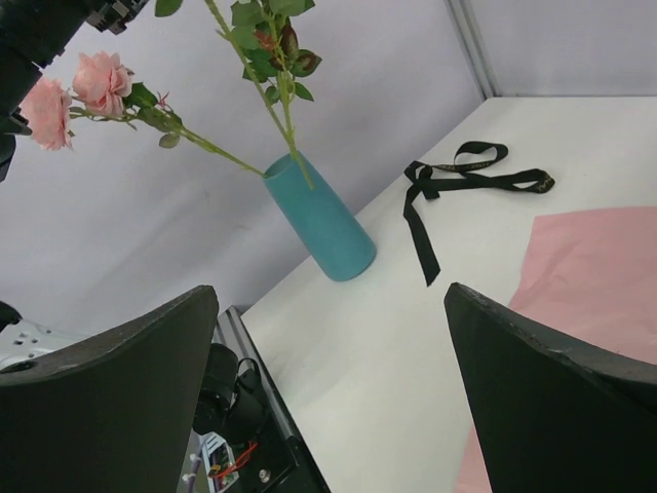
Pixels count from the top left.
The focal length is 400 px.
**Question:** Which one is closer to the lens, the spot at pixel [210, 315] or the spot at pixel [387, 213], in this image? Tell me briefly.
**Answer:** The spot at pixel [210, 315].

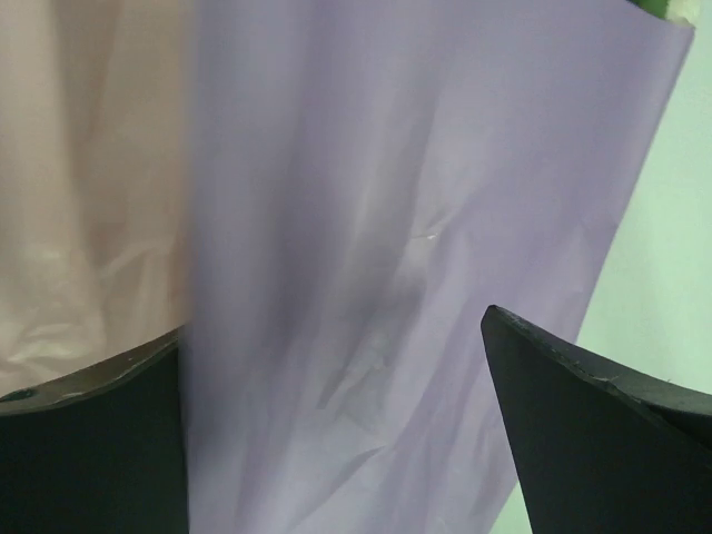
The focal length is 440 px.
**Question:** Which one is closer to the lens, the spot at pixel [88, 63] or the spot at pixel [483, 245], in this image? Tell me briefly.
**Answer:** The spot at pixel [88, 63].

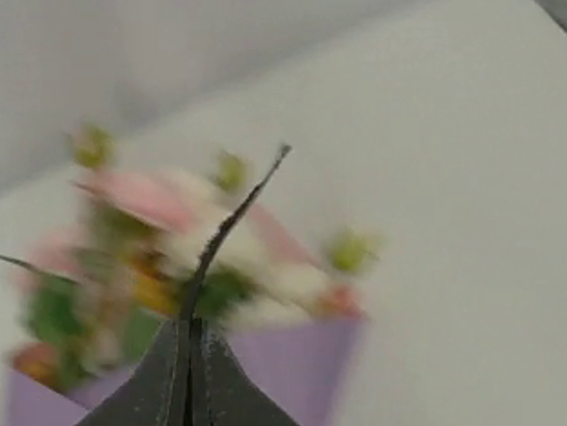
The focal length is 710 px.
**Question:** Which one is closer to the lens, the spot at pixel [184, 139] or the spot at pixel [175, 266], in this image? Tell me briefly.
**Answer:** The spot at pixel [175, 266].

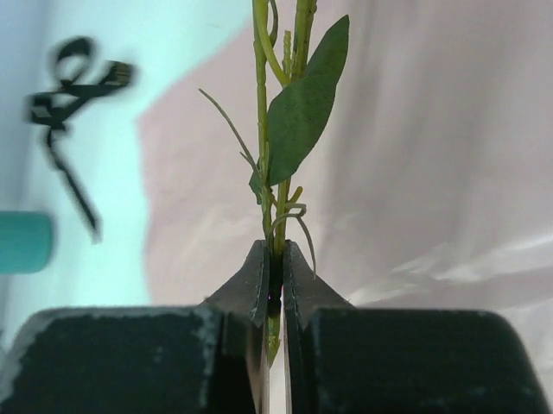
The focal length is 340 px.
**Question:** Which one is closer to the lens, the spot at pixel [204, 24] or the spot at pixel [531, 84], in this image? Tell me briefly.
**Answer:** The spot at pixel [531, 84].

